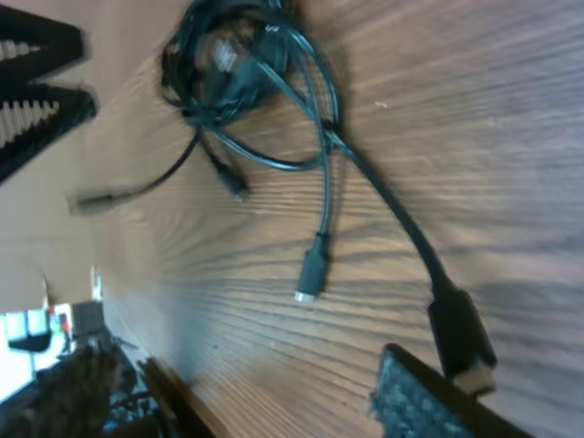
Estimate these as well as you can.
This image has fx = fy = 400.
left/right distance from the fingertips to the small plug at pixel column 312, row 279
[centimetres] right: 3.0 centimetres
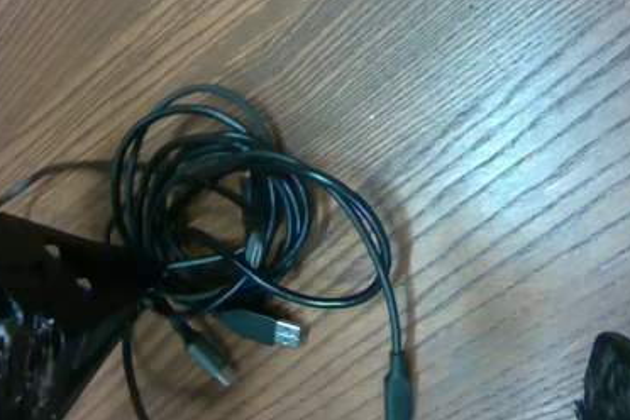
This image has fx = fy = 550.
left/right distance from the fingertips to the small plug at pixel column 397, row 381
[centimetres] right: 3.3 centimetres
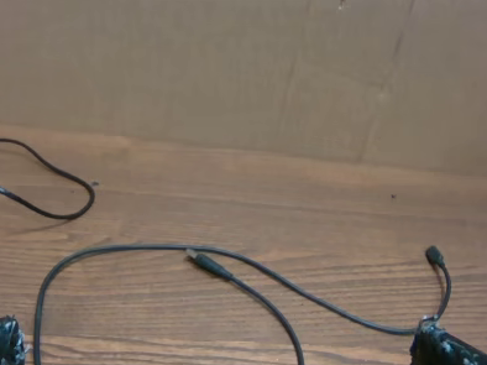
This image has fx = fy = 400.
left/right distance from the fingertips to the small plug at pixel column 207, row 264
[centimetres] left: 1.5 centimetres
